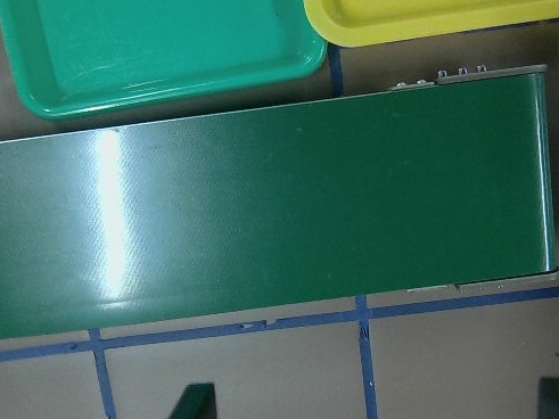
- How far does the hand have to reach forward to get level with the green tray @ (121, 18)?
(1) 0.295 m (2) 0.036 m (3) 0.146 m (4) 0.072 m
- 1
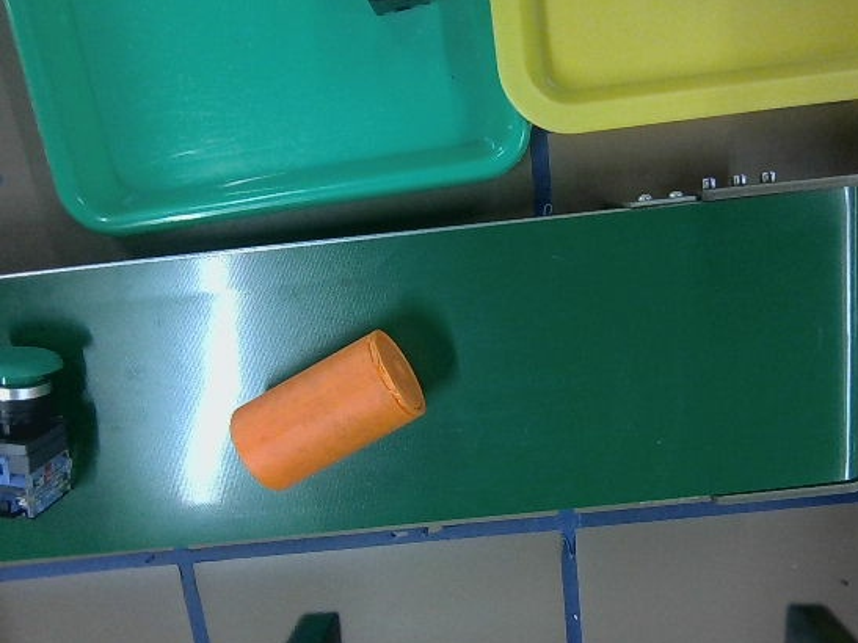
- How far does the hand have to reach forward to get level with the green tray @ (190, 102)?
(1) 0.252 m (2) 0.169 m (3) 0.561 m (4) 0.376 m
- 1
